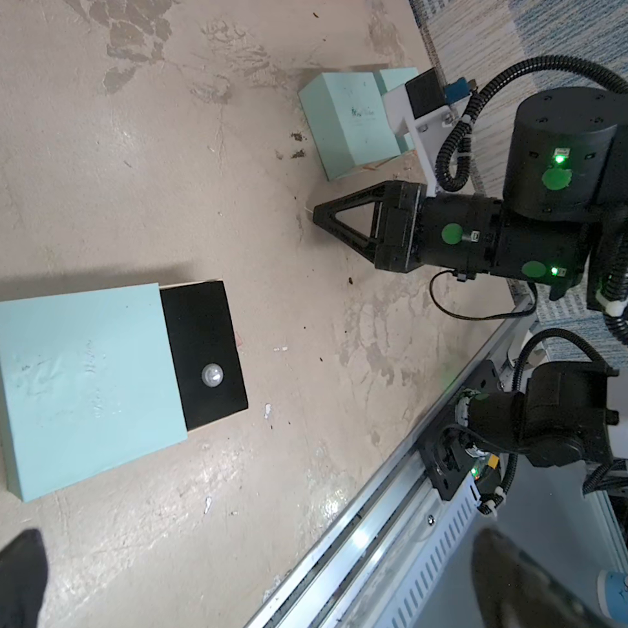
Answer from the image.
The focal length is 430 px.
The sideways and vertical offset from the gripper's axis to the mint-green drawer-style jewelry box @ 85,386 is 9 cm to the left and 5 cm down.
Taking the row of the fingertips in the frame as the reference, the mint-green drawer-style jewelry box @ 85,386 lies above it.
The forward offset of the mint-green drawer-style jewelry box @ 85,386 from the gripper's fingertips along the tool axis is 12 cm.
